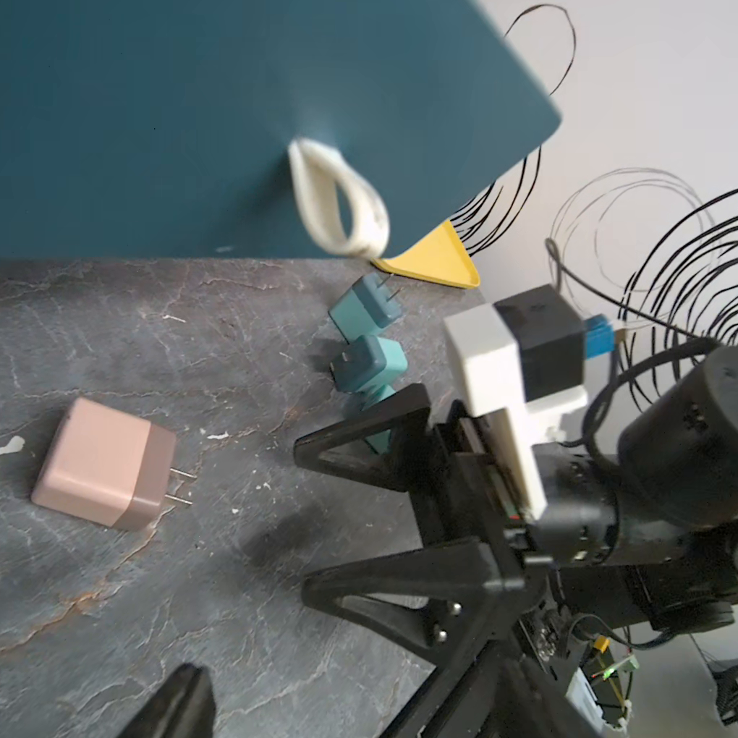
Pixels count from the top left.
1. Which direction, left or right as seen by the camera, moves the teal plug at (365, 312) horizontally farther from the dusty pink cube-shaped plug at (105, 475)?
Right
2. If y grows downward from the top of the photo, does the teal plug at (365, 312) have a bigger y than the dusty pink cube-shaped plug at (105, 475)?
No
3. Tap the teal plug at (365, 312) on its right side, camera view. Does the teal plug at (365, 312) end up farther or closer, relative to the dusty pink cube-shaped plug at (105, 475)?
Closer
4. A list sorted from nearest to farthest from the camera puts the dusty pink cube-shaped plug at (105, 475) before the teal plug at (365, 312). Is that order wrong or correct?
Correct
